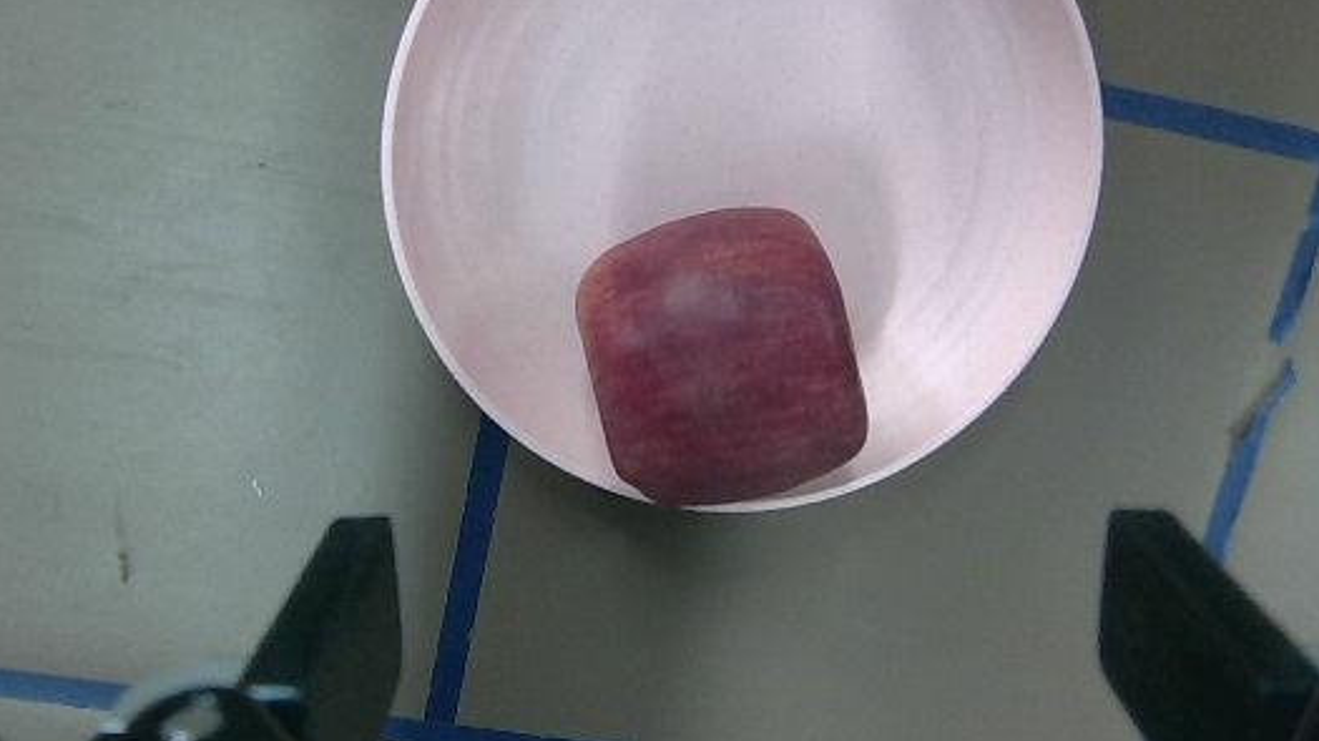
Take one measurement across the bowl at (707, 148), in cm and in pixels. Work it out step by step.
Physical size ≈ 19.7 cm
Edges: (383, 148), (1101, 148)
Size in the image = 1101 - 383 = 718 px
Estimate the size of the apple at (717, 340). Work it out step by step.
Physical size ≈ 7.3 cm
Edges: (688, 216), (753, 495)
Size in the image = √((753 - 688)² + (495 - 216)²) = 286 px
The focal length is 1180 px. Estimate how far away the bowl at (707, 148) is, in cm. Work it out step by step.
Distance = focal length · physical size / size in the image = 1180 · 19.7 / 718 = 32.4 cm
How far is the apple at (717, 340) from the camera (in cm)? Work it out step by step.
Distance = focal length · physical size / size in the image = 1180 · 7.3 / 286 = 30.1 cm
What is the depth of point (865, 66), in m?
0.339
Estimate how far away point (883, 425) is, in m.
0.353
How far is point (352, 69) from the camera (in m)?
0.331
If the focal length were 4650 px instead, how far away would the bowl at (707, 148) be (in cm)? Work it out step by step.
Distance = focal length · physical size / size in the image = 4650 · 19.7 / 718 = 127.6 cm
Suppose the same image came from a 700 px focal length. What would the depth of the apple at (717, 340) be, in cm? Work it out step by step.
Distance = focal length · physical size / size in the image = 700 · 7.3 / 286 = 17.9 cm
